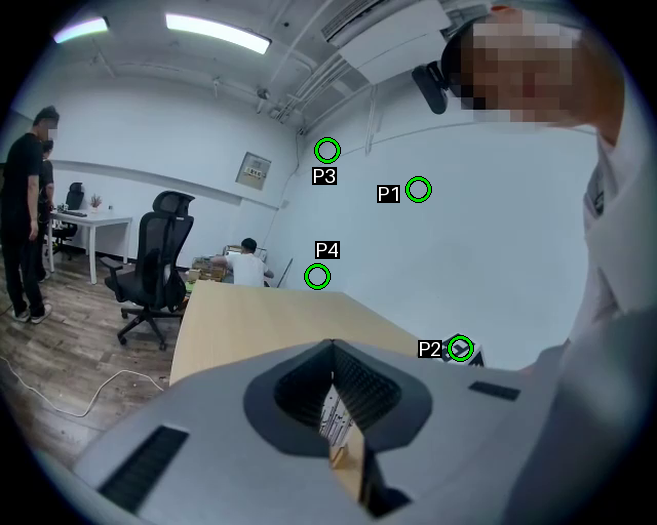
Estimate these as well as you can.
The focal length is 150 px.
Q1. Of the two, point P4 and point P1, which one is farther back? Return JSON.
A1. {"result": "point P4"}

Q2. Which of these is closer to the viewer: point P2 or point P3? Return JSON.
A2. {"result": "point P2"}

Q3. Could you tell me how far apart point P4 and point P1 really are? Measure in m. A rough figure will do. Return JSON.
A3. {"result_m": 1.2}

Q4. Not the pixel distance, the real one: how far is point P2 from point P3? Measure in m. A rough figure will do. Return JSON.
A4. {"result_m": 2.3}

